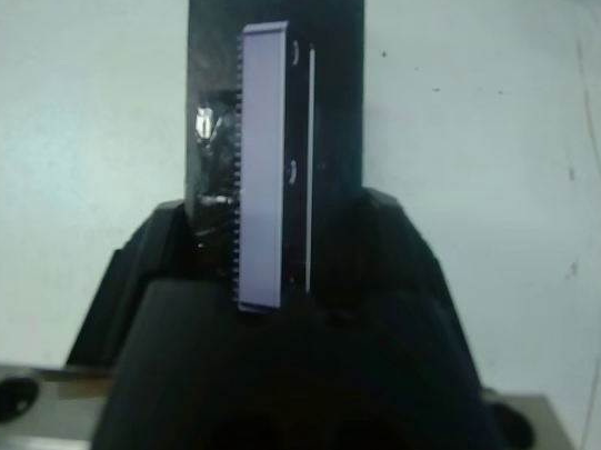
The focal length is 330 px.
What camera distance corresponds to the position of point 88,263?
0.13 metres

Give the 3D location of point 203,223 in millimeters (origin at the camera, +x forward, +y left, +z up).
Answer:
(95, 29, 0)

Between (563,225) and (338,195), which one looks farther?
(563,225)

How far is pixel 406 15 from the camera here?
17.5cm

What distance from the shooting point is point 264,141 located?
94mm

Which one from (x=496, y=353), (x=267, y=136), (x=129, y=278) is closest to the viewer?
(x=129, y=278)

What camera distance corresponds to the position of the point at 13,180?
12.7cm

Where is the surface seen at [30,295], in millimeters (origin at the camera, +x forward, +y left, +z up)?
(124, 111, -29)

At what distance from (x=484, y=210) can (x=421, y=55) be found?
0.09 meters

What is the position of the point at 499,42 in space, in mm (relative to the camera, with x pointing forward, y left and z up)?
(184, -106, 97)

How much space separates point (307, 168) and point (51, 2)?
0.480ft

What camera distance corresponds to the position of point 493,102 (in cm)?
18.0

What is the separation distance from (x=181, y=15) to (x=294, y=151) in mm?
108

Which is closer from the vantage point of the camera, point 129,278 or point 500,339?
point 129,278

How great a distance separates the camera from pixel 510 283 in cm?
17.2

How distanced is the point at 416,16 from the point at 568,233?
0.14m

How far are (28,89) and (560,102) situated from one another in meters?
0.26

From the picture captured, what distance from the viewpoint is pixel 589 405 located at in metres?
0.17

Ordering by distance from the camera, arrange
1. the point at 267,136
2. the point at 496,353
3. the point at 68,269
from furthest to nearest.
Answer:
the point at 496,353
the point at 68,269
the point at 267,136

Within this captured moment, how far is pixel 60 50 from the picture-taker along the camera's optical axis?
5.34 inches

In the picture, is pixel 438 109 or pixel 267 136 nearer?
pixel 267 136

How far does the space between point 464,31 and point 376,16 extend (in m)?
0.05

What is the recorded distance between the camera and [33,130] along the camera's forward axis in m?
0.13
